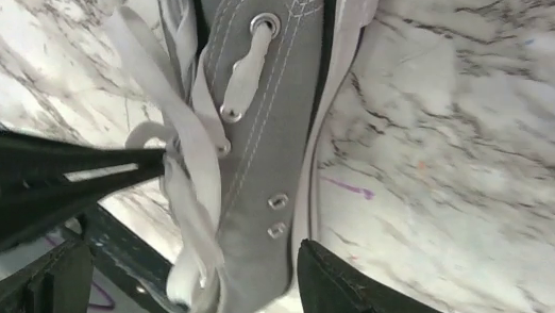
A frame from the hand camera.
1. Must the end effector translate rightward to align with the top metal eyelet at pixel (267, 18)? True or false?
True
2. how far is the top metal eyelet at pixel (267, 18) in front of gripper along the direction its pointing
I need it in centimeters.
5.1 centimeters
